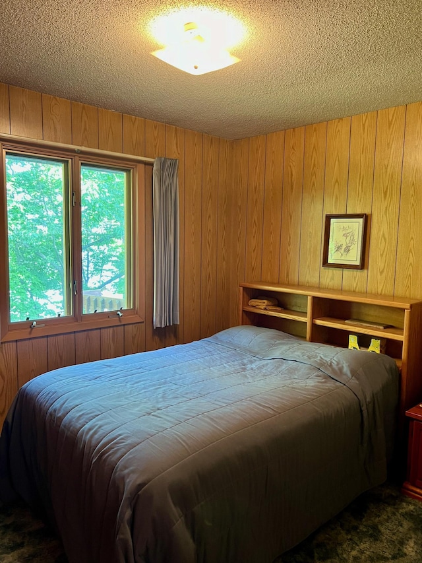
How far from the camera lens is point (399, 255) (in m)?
2.82

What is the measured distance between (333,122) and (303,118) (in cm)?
24

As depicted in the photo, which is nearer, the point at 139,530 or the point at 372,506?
the point at 139,530

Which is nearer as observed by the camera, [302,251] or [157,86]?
[157,86]

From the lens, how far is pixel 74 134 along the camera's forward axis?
284 centimetres

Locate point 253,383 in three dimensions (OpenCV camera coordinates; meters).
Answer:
(0.24, 0.57, 2.24)

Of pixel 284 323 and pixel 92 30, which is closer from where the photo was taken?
pixel 92 30

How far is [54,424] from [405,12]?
2.35 meters

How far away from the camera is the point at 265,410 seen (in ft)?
6.22

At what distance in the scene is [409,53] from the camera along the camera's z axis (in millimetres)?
1988

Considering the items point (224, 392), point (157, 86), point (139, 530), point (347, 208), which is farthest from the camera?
point (347, 208)

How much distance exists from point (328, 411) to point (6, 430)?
1767mm

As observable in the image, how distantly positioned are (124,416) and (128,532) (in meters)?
0.51

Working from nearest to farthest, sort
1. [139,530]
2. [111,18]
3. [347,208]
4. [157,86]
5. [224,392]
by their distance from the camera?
[139,530], [111,18], [224,392], [157,86], [347,208]

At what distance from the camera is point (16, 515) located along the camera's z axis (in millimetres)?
2133

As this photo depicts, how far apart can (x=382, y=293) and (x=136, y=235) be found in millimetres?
1937

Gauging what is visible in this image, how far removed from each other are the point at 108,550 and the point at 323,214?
268cm

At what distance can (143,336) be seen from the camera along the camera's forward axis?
338 cm

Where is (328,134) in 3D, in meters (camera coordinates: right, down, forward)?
(0.93, -1.16, 3.17)

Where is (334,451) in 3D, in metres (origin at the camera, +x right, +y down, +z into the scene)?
(0.63, 0.87, 2.05)

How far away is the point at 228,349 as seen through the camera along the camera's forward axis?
2977 mm

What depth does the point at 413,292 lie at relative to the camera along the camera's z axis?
276 cm

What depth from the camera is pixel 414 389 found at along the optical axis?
267 cm
